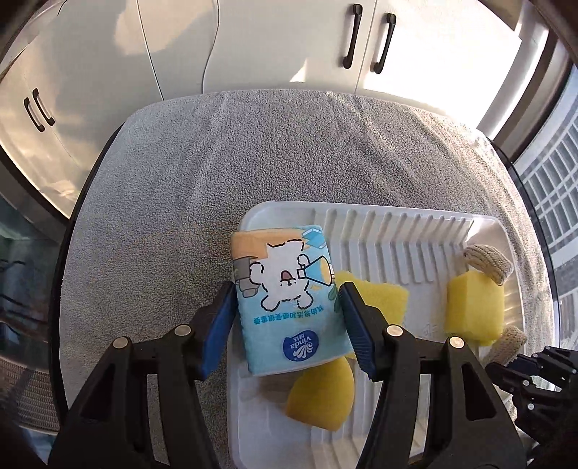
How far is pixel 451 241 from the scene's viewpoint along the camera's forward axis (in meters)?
0.174

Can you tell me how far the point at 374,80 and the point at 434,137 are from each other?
0.175m

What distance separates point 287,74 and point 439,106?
354 millimetres

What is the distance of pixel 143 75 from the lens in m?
0.272

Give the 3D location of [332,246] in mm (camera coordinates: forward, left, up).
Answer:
(172, -35, -11)

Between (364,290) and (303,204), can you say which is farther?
(303,204)

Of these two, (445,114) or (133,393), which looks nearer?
(133,393)

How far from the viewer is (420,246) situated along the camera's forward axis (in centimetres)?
17.5

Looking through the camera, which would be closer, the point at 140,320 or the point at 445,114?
the point at 140,320

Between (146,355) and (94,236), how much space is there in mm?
183

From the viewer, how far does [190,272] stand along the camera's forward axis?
159mm

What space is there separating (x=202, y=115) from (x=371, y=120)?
224 mm

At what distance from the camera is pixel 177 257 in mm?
163

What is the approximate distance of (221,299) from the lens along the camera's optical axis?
100 millimetres

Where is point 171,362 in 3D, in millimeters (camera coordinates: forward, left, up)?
(58, 39, -44)

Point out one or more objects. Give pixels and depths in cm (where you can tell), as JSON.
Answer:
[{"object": "white ribbed tray", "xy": [397, 211], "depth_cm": 15.6}, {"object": "grey towel", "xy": [289, 144], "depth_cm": 22.7}, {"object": "beige knitted roll", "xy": [487, 261]}, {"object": "light-blue tissue pack", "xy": [278, 260], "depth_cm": 11.0}]

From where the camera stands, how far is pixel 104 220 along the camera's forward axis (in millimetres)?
174

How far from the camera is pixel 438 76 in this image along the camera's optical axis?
29.7 cm
